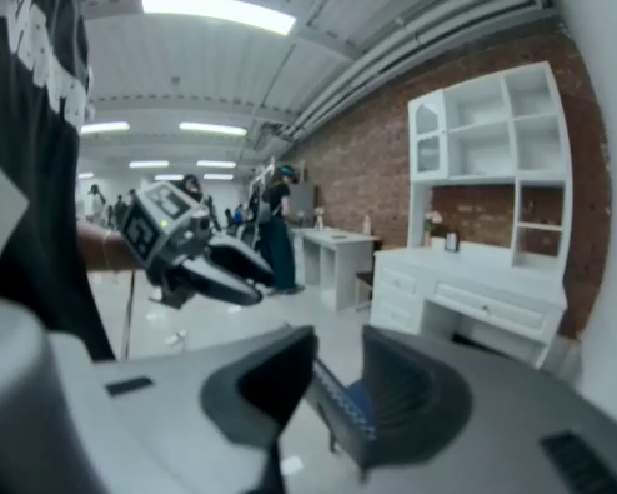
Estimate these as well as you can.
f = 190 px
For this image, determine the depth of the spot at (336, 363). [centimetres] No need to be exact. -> The spot at (336, 363) sits about 116 centimetres away.
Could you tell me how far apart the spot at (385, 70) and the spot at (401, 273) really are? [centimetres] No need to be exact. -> Around 201 centimetres, point to point.
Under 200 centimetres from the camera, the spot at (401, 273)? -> yes
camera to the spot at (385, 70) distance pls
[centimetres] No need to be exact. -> Close to 137 centimetres.
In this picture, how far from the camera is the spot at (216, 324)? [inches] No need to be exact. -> Depth: 62 inches.
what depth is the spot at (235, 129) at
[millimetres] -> 3033 millimetres, roughly.
